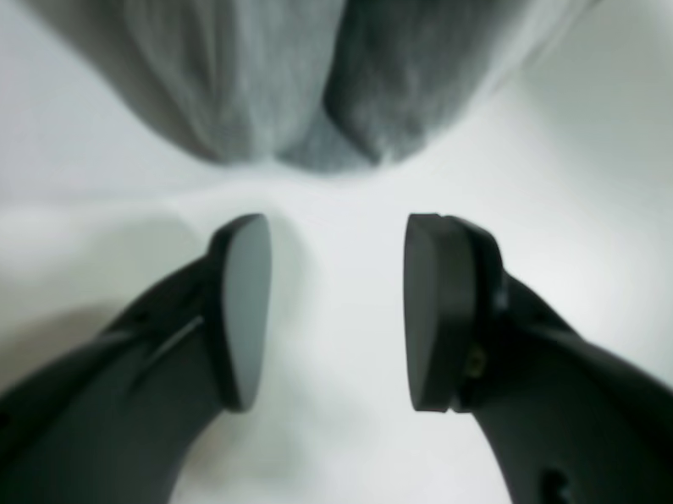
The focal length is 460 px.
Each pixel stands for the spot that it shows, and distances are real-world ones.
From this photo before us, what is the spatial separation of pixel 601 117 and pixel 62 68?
0.214 metres

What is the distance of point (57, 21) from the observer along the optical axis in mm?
164

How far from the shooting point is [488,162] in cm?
18.3

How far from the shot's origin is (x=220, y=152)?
15.9 cm

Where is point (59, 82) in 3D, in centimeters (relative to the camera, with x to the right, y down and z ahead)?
(-9.3, -5.7, 15.9)

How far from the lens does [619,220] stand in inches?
7.50

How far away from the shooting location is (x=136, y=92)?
16.2cm

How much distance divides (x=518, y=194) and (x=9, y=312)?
7.06 inches

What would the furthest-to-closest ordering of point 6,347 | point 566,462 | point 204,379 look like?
point 6,347 → point 204,379 → point 566,462

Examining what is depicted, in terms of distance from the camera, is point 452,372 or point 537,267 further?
point 537,267

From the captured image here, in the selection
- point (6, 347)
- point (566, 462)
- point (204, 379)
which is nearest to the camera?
point (566, 462)

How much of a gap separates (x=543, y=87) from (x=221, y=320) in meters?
0.178

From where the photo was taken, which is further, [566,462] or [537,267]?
[537,267]

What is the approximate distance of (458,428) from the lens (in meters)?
0.152

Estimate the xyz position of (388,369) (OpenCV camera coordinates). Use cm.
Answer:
(1.8, 4.0, 15.3)

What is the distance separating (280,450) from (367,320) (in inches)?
1.96

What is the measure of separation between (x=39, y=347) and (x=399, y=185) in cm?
12.7

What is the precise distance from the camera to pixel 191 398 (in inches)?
3.52

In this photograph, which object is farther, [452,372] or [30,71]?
[30,71]

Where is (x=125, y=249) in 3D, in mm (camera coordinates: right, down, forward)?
(-66, 0, 147)

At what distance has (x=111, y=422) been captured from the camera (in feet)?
0.221

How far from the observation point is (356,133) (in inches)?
6.38

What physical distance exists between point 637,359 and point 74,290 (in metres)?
0.203
